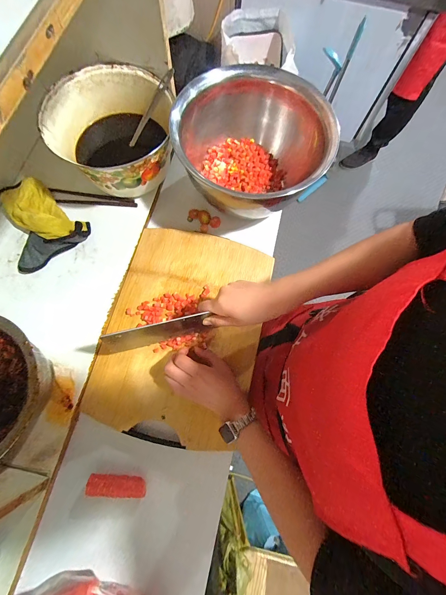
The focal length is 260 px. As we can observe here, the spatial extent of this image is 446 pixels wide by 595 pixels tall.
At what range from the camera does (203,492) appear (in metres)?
0.434

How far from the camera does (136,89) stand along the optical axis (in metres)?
0.499

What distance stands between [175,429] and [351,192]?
6.081ft

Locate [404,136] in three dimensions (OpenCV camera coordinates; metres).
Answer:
(1.251, -1.111, 1.774)

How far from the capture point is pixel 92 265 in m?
0.513

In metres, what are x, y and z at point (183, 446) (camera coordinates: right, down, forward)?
(-0.066, 0.247, 0.427)

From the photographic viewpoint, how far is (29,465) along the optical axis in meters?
0.409

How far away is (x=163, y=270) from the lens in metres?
0.507

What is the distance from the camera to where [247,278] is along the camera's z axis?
1.671 feet

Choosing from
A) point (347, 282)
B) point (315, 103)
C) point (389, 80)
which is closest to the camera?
point (347, 282)

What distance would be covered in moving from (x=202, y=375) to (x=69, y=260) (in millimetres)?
349

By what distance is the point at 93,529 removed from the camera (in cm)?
40.6

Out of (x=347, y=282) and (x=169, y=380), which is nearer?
(x=347, y=282)

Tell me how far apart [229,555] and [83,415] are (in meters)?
0.708

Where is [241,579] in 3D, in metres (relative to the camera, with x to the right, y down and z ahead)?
(0.052, 0.805, 0.734)

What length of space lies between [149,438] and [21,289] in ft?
1.193

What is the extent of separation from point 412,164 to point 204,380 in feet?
7.377

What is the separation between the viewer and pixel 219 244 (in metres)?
0.526

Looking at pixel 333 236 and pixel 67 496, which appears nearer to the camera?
pixel 67 496

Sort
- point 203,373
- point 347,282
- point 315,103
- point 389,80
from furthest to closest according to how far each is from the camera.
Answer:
point 389,80
point 315,103
point 203,373
point 347,282

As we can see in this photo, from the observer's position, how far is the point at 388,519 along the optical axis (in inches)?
6.24

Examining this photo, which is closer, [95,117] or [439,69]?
[95,117]
